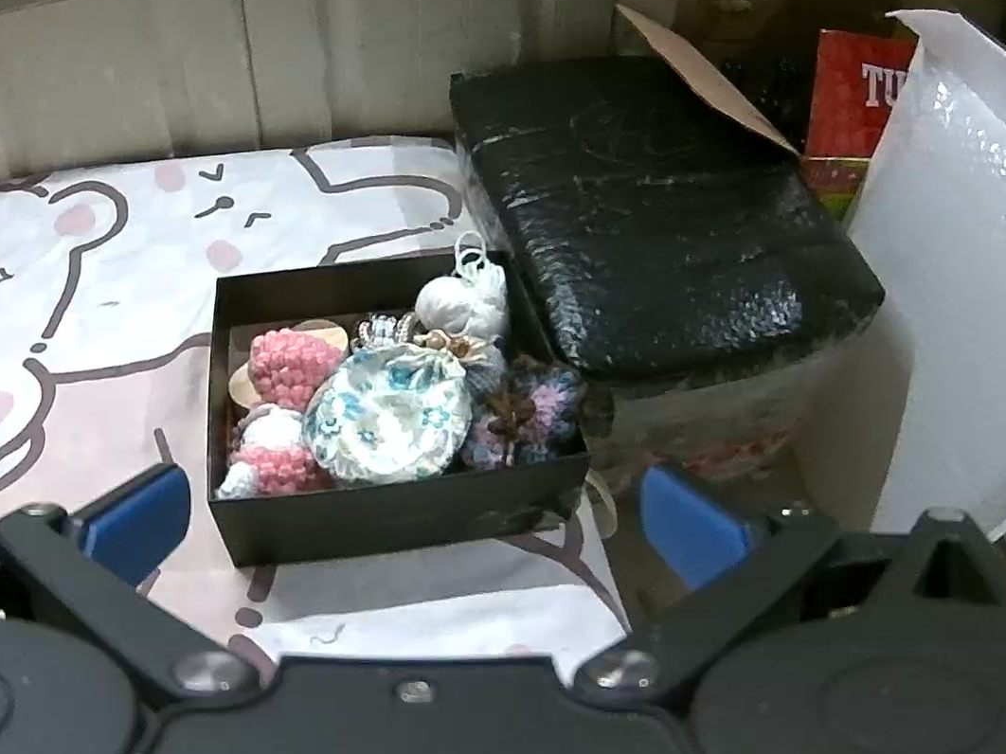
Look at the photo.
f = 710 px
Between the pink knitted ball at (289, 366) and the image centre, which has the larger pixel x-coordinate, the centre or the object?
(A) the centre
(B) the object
A
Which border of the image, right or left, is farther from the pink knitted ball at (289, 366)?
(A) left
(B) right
B
